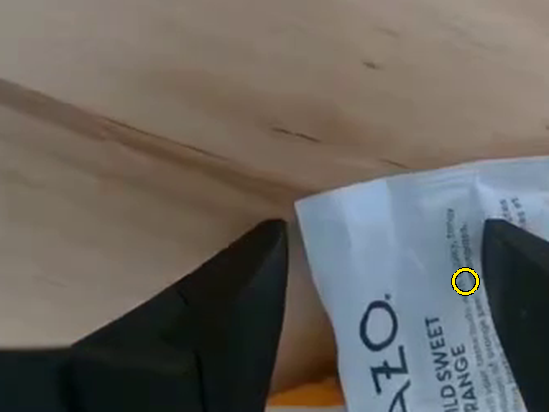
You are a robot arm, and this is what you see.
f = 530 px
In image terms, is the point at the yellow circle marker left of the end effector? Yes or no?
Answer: No.
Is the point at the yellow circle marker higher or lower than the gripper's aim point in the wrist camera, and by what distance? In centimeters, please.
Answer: Down: 0.4 cm.
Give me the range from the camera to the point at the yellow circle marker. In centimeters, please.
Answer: 10.5 cm.
